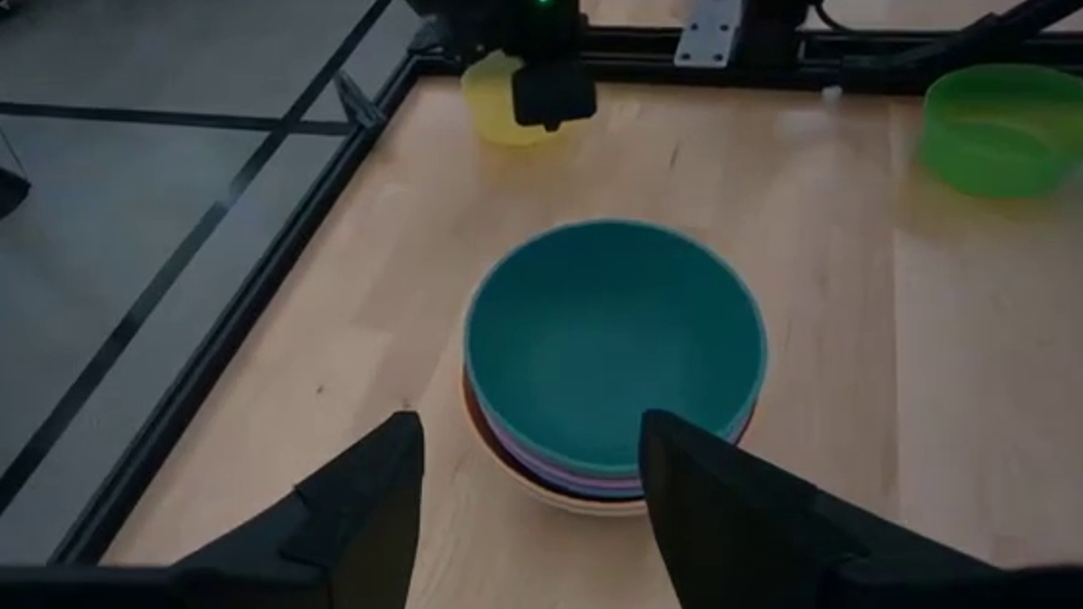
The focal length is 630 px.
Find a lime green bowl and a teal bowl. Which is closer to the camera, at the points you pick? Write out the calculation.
Lime green bowl: pixel (1008, 112), depth ≈ 51.3 cm
Teal bowl: pixel (615, 320), depth ≈ 36.4 cm
Depths: 36.4 < 51.3
Closer: teal bowl
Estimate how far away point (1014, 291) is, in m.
0.426
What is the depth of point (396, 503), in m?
0.083
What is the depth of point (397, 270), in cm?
53.6
